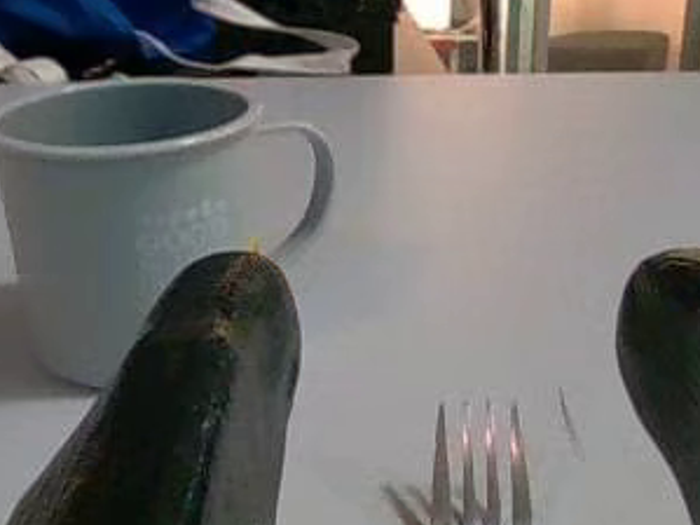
How much is the distance from point (x=509, y=266) to point (x=670, y=223)? In m, please. Reply in plain English.
About 0.086m, straight-line.
Work out how far point (x=85, y=284) is from the camera's viewpoint. In m, please. Reply in plain English.
Its depth is about 0.279m.
In three-dimensional space, how far apart are point (x=410, y=324) and point (x=85, y=284)? In m, please. Reply in plain English.
~0.104m
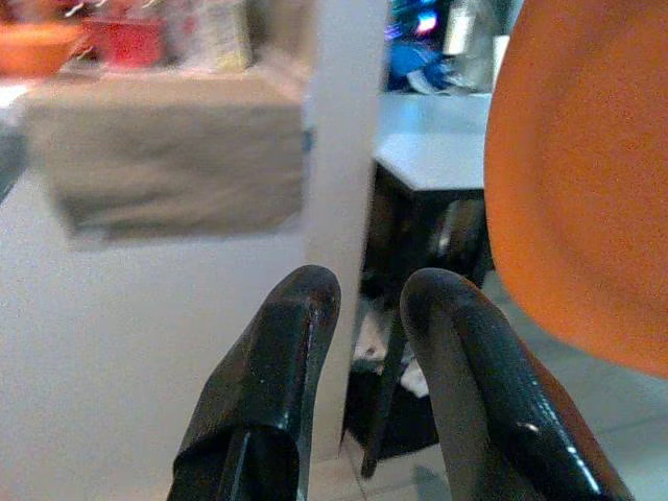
How much is the distance from point (x=555, y=66) to point (x=456, y=306)? In m, please. Reply in plain English.
About 0.256m, straight-line.
Work out how far point (x=555, y=66) is from the camera's viewpoint. In m, please. Reply in plain English.
Its depth is about 0.266m.
In three-dimensional space, how far apart are point (x=279, y=225) and point (x=445, y=294)? In m, please. Reply in plain English.
~0.577m
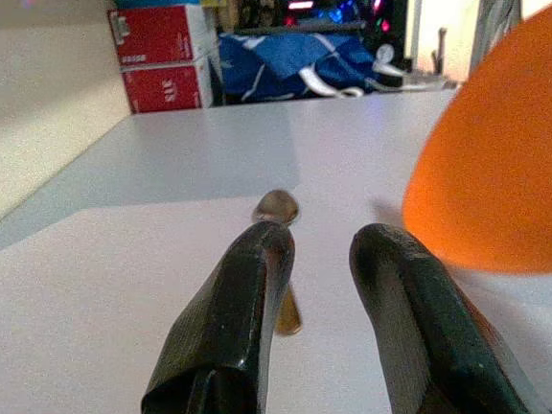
How much is the distance from point (x=133, y=60) to point (x=437, y=306)? In m, please. Reply in plain English.
About 0.883m, straight-line.
Work out how far point (x=138, y=249) is from the camera's viewpoint. In m, please. Reply in plain English.
Its depth is about 0.340m.
In three-dimensional space, how far apart are point (x=46, y=187) and point (x=265, y=64)? In m, please. Reply in plain English.
~0.560m
